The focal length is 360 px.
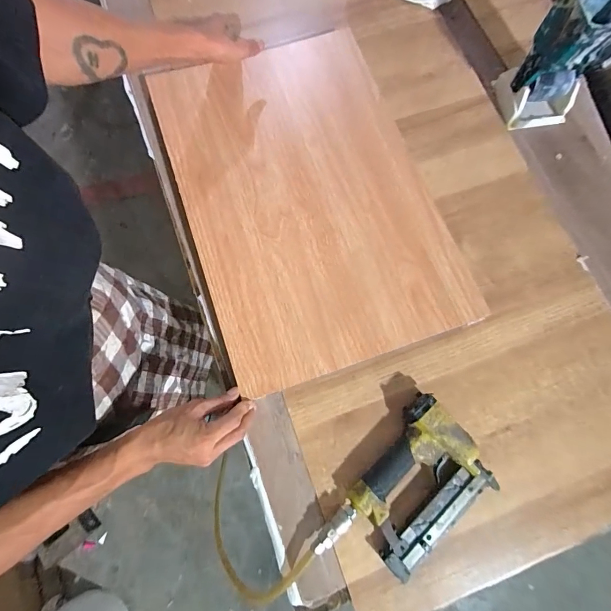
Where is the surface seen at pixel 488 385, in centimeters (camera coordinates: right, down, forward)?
(26.9, 11.7, 52.3)

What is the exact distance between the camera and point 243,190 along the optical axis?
57.7 centimetres

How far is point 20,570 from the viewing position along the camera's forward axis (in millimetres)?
1180

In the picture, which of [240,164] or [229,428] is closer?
[229,428]

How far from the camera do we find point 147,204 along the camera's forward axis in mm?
1609

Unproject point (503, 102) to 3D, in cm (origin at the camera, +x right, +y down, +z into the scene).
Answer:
(35.3, -36.2, 63.6)

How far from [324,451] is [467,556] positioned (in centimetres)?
22.4

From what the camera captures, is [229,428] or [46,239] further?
[229,428]

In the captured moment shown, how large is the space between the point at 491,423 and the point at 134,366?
1.712 feet

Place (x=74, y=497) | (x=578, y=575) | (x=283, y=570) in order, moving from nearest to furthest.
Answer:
(x=74, y=497), (x=283, y=570), (x=578, y=575)

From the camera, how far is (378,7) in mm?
704

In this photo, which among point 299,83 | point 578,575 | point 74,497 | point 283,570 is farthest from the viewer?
point 578,575

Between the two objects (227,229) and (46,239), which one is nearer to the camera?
(46,239)

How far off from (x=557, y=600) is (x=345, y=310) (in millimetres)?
1489

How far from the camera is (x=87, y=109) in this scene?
5.563 feet

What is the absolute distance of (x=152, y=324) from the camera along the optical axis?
0.59 metres

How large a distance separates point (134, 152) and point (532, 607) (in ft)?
8.01

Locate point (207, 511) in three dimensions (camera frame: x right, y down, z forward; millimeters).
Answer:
(-350, 740, 1279)

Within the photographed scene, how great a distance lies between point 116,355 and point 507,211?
2.099 ft

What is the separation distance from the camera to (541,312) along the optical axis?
55.1 centimetres

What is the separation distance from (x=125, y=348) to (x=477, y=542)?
0.54 metres

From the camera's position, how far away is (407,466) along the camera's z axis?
1.509 feet

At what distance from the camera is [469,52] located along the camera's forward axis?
0.67 meters
